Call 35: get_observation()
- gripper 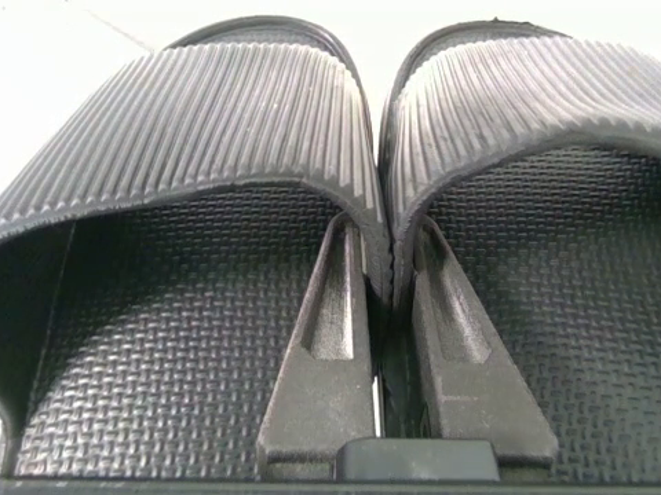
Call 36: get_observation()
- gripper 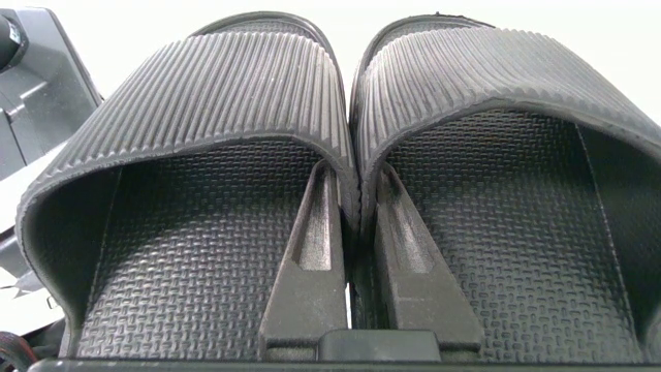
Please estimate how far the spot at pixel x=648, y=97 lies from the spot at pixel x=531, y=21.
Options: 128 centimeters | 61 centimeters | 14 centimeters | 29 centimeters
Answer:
14 centimeters
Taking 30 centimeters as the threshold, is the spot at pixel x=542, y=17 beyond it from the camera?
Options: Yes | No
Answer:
Yes
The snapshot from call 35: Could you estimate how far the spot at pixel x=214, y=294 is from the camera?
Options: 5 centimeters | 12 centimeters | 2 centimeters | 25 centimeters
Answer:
12 centimeters
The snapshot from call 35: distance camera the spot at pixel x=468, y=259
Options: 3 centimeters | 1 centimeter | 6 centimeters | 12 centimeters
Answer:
12 centimeters
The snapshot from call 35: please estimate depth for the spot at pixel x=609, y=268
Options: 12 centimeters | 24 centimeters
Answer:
12 centimeters
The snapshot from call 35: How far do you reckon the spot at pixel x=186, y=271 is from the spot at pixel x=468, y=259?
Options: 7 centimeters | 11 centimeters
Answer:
7 centimeters
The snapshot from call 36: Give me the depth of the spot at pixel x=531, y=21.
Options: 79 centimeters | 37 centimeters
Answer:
37 centimeters
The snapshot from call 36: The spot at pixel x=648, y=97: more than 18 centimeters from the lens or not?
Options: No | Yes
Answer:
Yes
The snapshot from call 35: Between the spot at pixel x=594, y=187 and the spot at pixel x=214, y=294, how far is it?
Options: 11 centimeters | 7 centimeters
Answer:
11 centimeters
